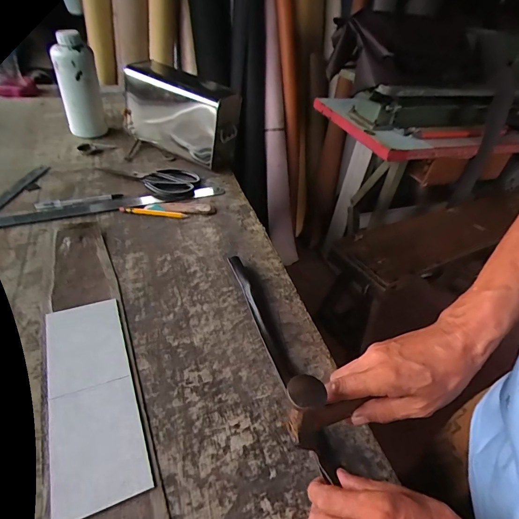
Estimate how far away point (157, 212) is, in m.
0.662
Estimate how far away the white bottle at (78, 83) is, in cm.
82.0
